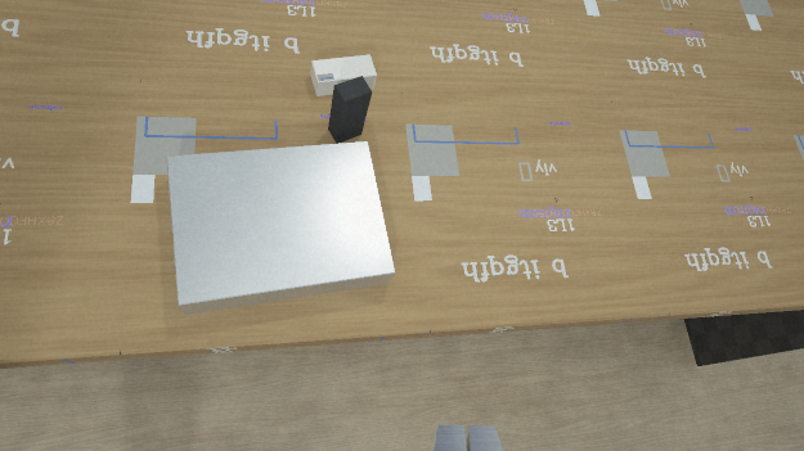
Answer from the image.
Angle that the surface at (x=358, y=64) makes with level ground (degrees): 0
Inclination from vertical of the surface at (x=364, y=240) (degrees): 90
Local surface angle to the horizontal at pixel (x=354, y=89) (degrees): 1
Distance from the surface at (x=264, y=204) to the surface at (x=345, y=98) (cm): 11.0
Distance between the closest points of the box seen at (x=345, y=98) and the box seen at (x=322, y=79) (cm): 3.1
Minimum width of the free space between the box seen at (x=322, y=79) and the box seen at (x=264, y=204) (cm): 7.1
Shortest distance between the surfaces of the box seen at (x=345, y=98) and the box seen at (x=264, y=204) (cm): 1.8
